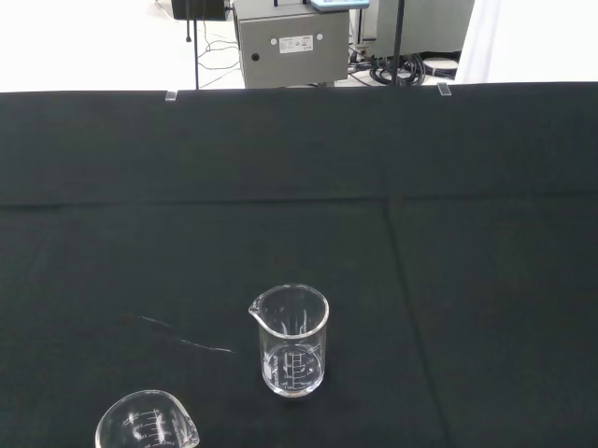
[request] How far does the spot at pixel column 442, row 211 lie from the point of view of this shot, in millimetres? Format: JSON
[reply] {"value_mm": 787}
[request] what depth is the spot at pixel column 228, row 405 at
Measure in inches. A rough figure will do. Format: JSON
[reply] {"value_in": 22}
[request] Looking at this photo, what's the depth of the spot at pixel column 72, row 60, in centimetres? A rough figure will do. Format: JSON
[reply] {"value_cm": 257}
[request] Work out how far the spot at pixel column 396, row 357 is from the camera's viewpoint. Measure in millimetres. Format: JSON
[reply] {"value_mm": 603}
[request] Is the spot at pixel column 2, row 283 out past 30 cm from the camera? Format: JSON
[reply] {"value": true}
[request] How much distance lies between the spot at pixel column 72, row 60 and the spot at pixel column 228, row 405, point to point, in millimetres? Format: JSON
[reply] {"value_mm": 2407}
